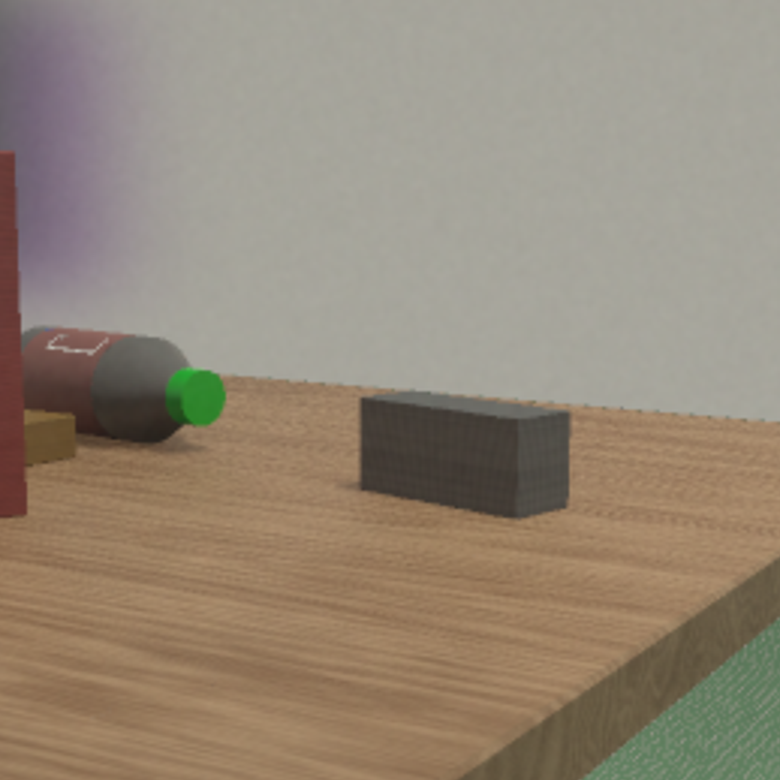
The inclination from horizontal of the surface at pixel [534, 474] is 90 deg.
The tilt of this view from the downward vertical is 83 deg.
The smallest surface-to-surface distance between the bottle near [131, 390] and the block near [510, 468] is 13.0 cm.
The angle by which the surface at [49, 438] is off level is 89 deg.
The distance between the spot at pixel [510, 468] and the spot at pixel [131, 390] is 25.3 cm.
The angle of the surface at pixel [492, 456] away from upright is 0 deg.
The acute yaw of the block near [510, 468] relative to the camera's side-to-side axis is 45 deg.
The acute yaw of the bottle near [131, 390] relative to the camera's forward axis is 48 deg.
